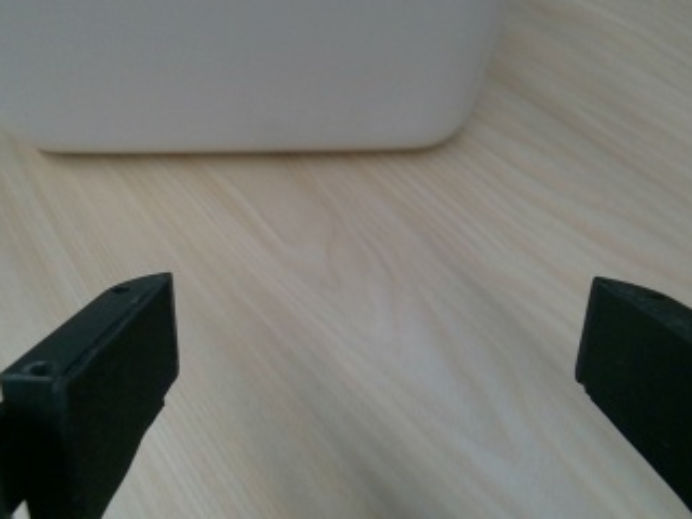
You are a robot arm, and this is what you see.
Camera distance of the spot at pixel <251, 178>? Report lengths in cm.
Around 24.0 cm.
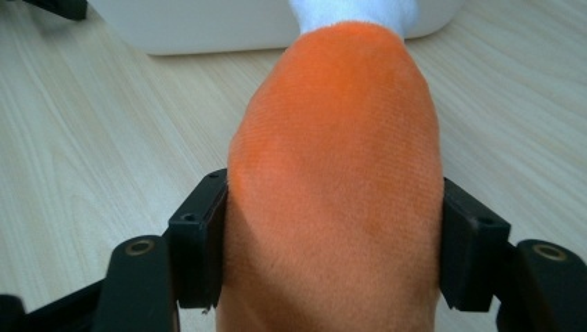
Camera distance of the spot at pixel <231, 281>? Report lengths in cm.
Around 7.5 cm.
